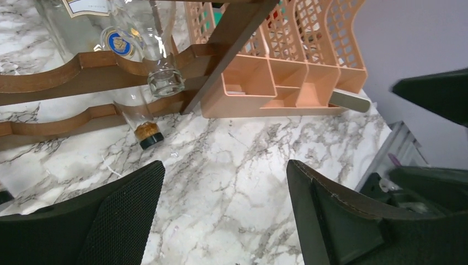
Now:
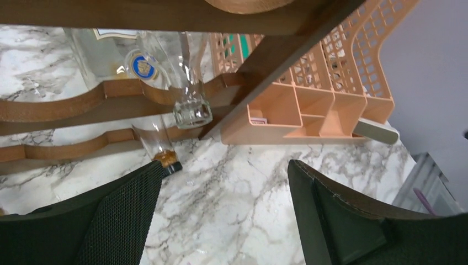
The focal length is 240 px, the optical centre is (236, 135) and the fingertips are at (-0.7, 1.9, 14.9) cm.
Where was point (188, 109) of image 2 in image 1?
[162, 79]
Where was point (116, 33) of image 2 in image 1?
[89, 11]
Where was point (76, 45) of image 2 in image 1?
[51, 26]
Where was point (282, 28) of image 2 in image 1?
out of view
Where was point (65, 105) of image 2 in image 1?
[45, 77]
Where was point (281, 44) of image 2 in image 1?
[240, 12]
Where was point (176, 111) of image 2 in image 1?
[150, 81]
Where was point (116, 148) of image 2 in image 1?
[100, 123]
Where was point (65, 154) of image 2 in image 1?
[51, 130]
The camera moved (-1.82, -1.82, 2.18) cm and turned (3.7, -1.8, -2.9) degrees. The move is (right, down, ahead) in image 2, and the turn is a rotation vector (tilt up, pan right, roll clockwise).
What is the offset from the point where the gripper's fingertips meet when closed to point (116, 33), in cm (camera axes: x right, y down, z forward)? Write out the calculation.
Same point in image 1: (89, 11)
Lens distortion: small
Corrected for the turn = (89, 11) rotated by (-3.7, 1.8, 2.9) degrees = (109, 25)
Shift in y = 25 − 33 = -8 px, too small to triangulate
Estimated depth ≈ 25.0 cm
Right of the camera = (x − centre x) × depth / focal length = (116 − 236) × 25.0 / 240 = -12.5 cm
Down from the camera = (y − centre y) × depth / focal length = (33 − 135) × 25.0 / 240 = -10.6 cm
Offset = (right, down, depth) − fingertips = (-12.5, -10.6, 25.0) − (-0.7, 1.9, 14.9) = (-11.8, -12.5, 10.1) cm
Between the fingers? no
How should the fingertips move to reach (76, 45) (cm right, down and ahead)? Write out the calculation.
Same point in image 1: (51, 26)
Lens distortion: small
Corrected for the turn = (51, 26) rotated by (-3.7, 1.8, 2.9) degrees = (73, 38)
Shift in y = 38 − 45 = -7 px, too small to triangulate
Estimated depth ≈ 26.7 cm
Right of the camera ≈ -18.1 cm
Down from the camera ≈ -10.2 cm
Offset = (right, down, depth) − fingertips = (-18.1, -10.2, 26.7) − (-0.7, 1.9, 14.9) = (-17.4, -12.1, 11.8) cm
Between the fingers? no
